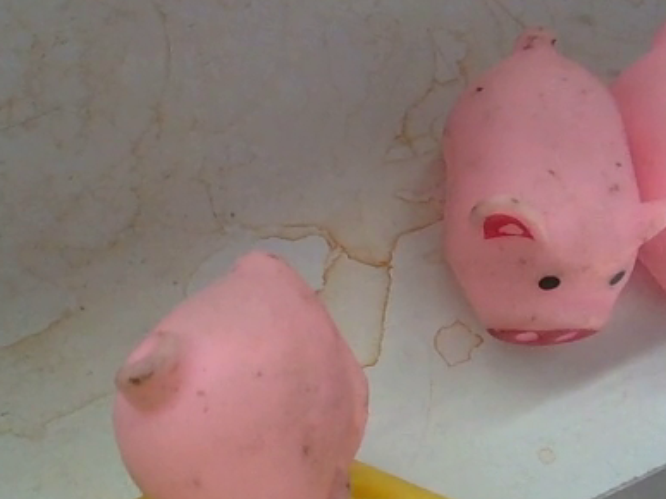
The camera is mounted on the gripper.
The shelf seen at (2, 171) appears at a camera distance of 11.6 centimetres.
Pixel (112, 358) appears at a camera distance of 11.0 centimetres.
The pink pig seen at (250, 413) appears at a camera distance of 6.6 centimetres.
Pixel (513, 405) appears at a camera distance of 11.8 centimetres.
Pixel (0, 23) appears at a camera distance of 12.5 centimetres.
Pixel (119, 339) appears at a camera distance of 11.1 centimetres.
